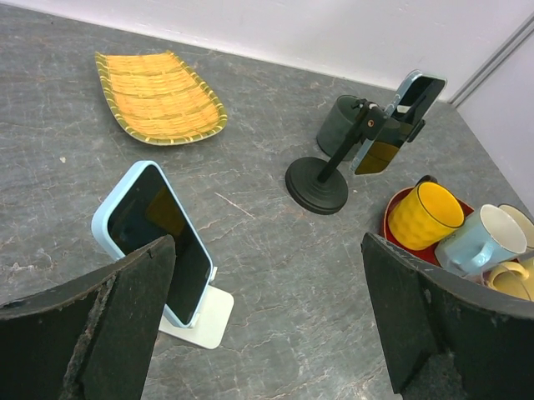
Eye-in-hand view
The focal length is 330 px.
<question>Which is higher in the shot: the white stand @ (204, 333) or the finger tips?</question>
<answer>The finger tips.</answer>
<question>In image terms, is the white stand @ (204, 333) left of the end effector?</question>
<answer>Yes.</answer>
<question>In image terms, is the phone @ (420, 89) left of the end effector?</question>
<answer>No.</answer>
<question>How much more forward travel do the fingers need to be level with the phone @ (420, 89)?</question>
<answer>10.0 in.</answer>
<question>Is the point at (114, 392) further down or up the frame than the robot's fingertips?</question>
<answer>Down.</answer>
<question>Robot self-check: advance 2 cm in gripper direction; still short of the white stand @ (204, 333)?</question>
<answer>Yes.</answer>
